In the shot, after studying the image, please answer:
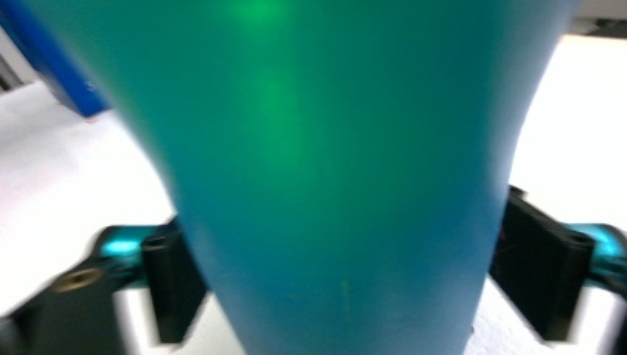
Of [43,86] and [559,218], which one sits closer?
[559,218]

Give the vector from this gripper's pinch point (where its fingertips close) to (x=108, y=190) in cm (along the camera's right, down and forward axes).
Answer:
(-17.1, 0.4, 14.1)

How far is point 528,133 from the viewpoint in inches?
9.53

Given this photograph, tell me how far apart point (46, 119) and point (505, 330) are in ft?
1.564

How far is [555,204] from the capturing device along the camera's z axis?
0.191m

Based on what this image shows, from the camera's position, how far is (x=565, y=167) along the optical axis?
0.697 ft

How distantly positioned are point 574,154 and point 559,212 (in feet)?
0.204

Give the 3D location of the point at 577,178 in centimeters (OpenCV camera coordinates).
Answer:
(16.9, 0.1, 20.4)

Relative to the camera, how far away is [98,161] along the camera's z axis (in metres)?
0.287

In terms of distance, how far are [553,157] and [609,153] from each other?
0.037 m

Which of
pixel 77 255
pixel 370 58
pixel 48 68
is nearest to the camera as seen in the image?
pixel 370 58

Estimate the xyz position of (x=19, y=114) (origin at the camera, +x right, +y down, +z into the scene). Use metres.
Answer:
(-0.360, -0.077, 0.392)

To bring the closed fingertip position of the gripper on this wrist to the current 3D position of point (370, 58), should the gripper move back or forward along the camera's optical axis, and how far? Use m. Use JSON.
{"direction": "back", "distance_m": 0.076}

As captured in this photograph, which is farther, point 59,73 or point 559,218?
point 59,73

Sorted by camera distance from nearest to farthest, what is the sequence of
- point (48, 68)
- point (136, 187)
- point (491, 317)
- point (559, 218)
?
point (491, 317)
point (559, 218)
point (136, 187)
point (48, 68)

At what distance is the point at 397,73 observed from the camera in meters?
0.038

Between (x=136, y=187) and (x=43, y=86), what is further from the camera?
(x=43, y=86)

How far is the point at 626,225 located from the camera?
6.88 inches

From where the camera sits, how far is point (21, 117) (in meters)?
0.386

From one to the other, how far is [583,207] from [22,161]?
1.483ft

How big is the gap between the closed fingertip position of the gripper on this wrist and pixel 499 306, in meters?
0.104

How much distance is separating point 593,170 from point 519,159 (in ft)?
0.138

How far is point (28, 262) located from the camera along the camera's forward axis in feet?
0.678

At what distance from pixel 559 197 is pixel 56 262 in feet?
1.038

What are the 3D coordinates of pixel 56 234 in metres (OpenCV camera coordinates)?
(-0.179, 0.040, 0.223)

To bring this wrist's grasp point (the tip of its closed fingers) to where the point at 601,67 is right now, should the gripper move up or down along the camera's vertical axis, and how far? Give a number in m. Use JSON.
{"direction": "up", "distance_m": 0.112}

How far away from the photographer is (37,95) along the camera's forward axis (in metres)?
0.436
